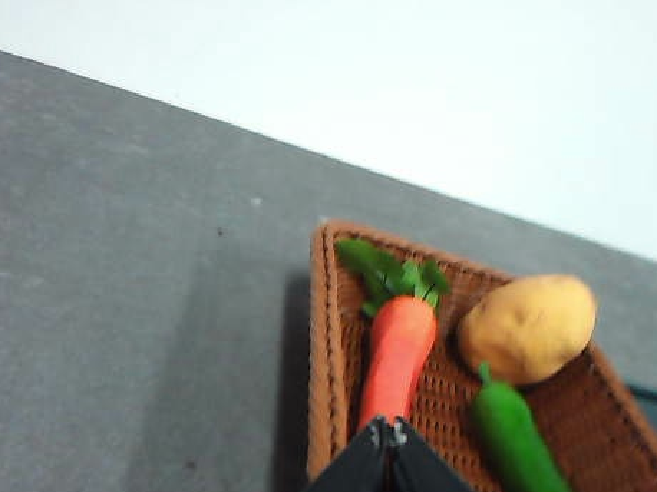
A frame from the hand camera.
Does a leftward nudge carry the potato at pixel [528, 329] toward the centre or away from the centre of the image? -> toward the centre
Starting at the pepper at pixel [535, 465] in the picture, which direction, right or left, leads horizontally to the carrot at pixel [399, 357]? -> left
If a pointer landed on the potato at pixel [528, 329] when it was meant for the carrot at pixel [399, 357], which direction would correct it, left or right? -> left
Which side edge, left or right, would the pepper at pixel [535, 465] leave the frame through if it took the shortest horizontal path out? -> right
